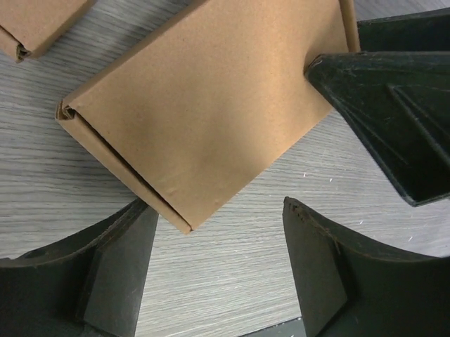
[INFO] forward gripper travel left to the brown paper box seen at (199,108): 1.3 centimeters.
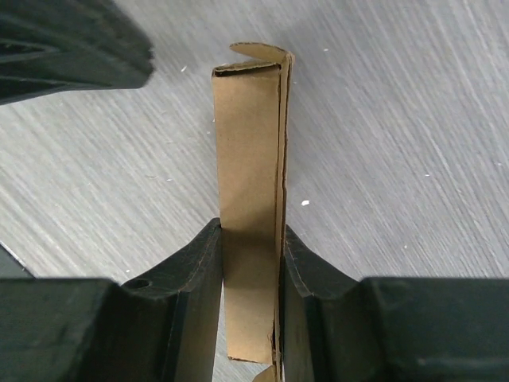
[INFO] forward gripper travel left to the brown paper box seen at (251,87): 1.1 centimeters.
